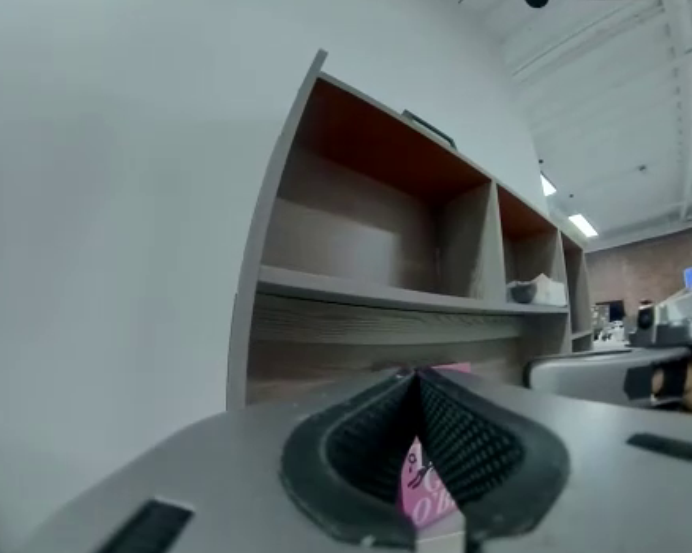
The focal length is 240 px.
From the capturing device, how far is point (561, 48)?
0.801 m

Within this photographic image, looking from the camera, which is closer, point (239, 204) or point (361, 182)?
point (239, 204)

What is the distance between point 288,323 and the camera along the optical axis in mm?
303

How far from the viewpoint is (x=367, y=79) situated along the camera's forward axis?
0.424 meters

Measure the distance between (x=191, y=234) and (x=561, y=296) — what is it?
0.684 m

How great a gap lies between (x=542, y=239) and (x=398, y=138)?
500mm

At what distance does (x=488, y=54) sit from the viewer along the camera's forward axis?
2.699ft

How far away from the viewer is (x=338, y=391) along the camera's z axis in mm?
96

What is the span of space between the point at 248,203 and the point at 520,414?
34.6 centimetres

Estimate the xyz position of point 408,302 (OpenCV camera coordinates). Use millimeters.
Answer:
(61, 27, 233)

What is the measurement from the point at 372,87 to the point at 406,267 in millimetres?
403

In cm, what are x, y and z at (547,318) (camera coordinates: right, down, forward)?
(49.1, 12.3, 45.8)

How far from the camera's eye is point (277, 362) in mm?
304

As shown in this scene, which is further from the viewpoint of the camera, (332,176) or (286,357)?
(332,176)

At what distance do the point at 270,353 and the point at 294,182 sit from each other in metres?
0.229

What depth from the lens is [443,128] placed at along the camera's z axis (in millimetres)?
507

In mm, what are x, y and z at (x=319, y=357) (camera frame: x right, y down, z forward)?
(-37, 110, 326)

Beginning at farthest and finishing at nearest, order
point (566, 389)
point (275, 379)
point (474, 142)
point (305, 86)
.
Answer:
point (474, 142), point (275, 379), point (305, 86), point (566, 389)

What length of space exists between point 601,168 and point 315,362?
3.772m

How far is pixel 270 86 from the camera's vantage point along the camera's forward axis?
33.9cm

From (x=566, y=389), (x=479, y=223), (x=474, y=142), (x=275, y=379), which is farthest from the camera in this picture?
(x=474, y=142)

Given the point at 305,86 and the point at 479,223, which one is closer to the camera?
the point at 305,86

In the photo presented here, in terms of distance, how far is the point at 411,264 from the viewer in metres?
0.396
